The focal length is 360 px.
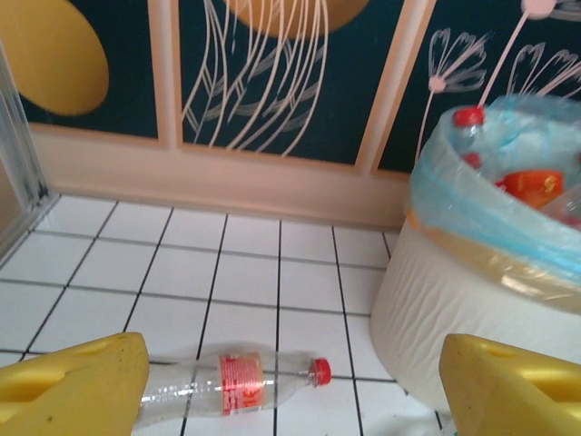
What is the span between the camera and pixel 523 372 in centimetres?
6.9

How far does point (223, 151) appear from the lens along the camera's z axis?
635mm

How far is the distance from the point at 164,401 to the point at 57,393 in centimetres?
39.2

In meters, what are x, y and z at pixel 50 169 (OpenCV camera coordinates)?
(-0.440, -0.094, 0.657)

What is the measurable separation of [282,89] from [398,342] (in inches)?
15.93

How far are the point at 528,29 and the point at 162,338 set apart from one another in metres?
0.664

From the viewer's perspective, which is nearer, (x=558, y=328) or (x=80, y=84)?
(x=558, y=328)

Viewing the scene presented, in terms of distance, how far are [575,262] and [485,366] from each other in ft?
0.782

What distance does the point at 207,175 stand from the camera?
2.184ft

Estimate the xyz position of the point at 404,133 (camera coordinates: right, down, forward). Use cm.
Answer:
(19.8, -14.8, 61.4)

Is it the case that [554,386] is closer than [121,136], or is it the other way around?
[554,386]

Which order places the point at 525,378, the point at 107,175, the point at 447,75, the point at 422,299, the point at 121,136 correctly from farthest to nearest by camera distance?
the point at 107,175 > the point at 121,136 > the point at 447,75 > the point at 422,299 > the point at 525,378

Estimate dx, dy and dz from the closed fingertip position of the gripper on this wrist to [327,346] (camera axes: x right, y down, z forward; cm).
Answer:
(5.1, 13.7, 39.3)

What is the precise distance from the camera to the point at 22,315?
1.492 ft

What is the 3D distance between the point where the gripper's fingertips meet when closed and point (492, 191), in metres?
0.247

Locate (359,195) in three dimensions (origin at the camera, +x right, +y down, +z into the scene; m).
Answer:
(0.137, -0.047, 0.694)

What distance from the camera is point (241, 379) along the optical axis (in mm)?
374

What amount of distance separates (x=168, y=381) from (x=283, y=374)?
13.8 centimetres

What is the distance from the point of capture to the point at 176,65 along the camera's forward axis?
543 millimetres

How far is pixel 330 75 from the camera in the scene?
0.553 metres

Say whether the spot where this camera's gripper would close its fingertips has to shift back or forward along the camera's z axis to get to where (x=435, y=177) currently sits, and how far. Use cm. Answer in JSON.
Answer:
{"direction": "forward", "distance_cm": 23.3}

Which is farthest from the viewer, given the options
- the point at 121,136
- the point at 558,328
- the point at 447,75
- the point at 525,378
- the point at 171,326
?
the point at 121,136

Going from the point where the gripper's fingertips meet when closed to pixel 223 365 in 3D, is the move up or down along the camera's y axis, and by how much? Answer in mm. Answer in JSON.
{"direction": "down", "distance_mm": 121}

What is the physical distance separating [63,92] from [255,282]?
0.432 meters

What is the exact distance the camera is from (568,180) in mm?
420

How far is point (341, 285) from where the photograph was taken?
0.576 metres

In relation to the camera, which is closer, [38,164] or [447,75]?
[447,75]
